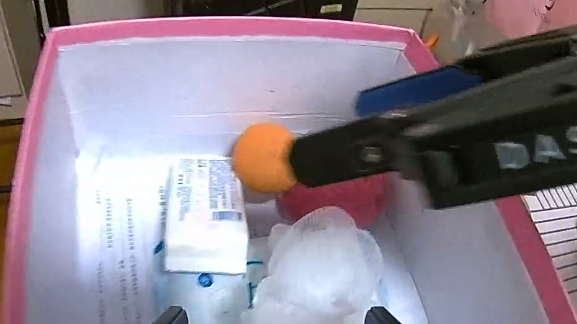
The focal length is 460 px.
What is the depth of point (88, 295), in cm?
23.5
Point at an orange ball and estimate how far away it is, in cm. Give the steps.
Location: (261, 166)
Edge pixels: (261, 123), (265, 192)
Span in the image = √((265 − 261)² + (192 − 123)²) = 69 px
Real span ≈ 3.9 cm
Distance from the camera = focal length × real span / span in the image = 460 × 3.9 / 69 = 26.0 cm
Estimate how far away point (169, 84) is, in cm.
24.7
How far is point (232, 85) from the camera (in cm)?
25.8
